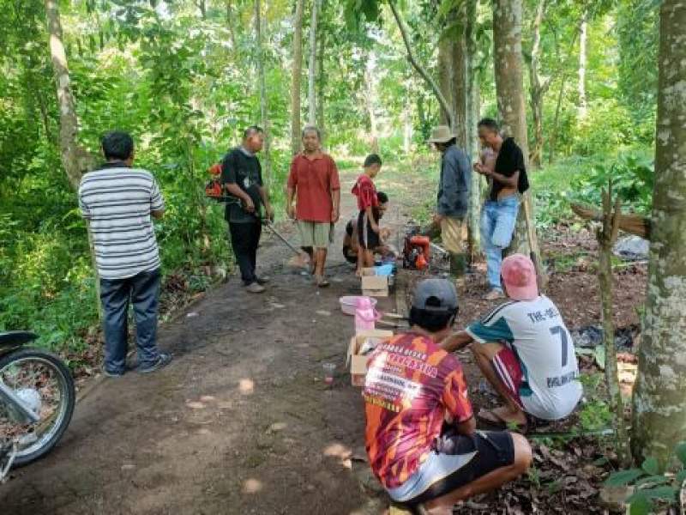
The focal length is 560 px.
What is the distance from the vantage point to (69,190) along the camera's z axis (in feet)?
29.5

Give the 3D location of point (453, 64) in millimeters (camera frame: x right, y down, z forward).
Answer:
(1723, -3010, 8703)

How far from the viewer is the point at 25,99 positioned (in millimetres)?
8852

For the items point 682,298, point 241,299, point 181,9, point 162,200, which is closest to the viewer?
point 682,298

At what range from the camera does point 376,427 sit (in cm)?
268

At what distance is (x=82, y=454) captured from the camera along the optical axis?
145 inches

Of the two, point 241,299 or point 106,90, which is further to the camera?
point 106,90

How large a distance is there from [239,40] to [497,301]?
1320cm

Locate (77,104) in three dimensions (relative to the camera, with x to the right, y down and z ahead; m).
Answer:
(-4.23, -2.44, 8.87)

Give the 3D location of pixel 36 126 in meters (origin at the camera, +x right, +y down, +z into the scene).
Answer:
(-5.02, -2.14, 9.12)

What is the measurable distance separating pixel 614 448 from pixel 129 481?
289 centimetres

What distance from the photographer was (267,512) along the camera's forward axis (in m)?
3.13

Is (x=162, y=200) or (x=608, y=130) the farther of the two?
(x=608, y=130)

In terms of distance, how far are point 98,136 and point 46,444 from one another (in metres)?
5.61

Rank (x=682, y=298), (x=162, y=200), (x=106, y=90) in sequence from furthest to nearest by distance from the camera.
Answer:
(x=106, y=90)
(x=162, y=200)
(x=682, y=298)

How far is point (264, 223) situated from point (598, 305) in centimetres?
409

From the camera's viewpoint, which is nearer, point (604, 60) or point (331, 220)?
point (331, 220)

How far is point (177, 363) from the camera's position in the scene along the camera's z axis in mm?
5098

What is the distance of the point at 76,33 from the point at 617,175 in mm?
14037

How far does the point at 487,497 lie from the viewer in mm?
3186

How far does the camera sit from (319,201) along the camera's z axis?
7082mm

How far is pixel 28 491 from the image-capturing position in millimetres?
3320

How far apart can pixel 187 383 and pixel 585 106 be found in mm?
20124
